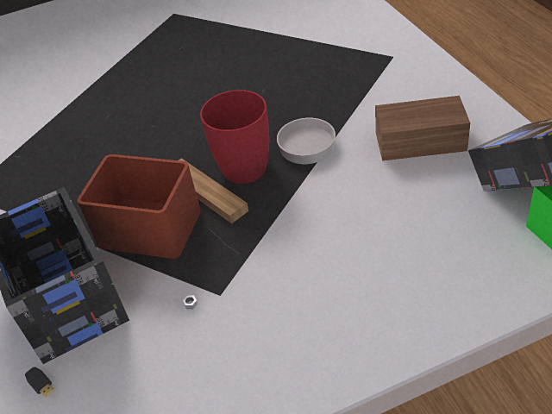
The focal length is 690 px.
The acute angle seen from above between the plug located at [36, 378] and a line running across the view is 45°.
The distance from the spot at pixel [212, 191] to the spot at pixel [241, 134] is 2.5 in.
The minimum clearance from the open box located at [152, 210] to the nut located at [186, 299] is 1.8 in.
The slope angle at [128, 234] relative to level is 90°.
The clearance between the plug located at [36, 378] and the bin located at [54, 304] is 0.2 in.
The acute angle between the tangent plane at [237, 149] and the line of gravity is 3°.
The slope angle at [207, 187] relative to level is 0°.
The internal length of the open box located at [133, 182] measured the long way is 2.9 in.
